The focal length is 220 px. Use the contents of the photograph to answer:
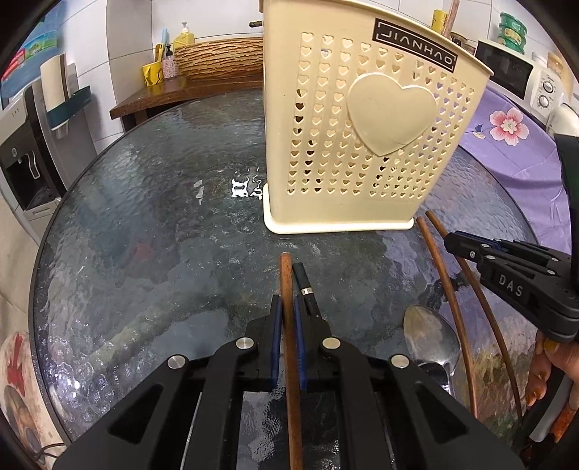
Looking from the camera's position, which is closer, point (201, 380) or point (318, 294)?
point (201, 380)

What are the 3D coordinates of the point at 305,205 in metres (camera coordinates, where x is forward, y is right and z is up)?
(0.151, 0.011, 0.026)

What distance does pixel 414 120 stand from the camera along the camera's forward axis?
0.315ft

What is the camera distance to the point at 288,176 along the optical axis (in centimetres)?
12.9

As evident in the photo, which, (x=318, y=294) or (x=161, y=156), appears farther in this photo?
(x=161, y=156)

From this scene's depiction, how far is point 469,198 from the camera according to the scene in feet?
0.778

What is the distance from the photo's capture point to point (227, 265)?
0.149 meters

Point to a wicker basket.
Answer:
(217, 60)

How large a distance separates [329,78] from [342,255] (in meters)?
0.119

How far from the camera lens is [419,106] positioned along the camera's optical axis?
88mm

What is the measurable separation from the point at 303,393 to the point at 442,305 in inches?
4.76

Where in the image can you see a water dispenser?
(25, 159)

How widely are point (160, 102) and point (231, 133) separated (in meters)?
0.466

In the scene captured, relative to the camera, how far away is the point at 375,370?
66 mm

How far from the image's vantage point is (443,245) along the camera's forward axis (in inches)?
6.93

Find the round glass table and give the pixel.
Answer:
(145, 231)

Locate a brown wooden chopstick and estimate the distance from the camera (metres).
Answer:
(286, 278), 0.141 metres

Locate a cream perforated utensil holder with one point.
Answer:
(366,137)

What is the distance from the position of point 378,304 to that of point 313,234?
72 millimetres

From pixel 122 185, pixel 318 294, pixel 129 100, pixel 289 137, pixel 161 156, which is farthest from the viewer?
pixel 129 100

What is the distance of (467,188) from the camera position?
9.96 inches

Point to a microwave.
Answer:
(507, 69)

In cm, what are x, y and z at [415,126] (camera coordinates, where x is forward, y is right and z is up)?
(9.9, 7.2, 6.7)
